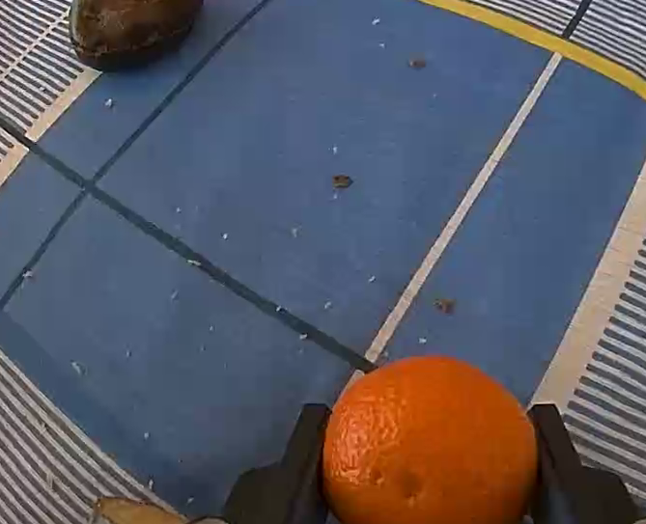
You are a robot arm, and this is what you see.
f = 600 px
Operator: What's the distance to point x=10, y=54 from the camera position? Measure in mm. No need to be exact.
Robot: I'd say 198 millimeters.
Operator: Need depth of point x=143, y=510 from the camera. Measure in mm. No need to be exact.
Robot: Maybe 109 millimeters.
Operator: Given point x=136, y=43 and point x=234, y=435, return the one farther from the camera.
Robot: The more distant is point x=136, y=43.
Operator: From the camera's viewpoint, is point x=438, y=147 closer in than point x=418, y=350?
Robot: No
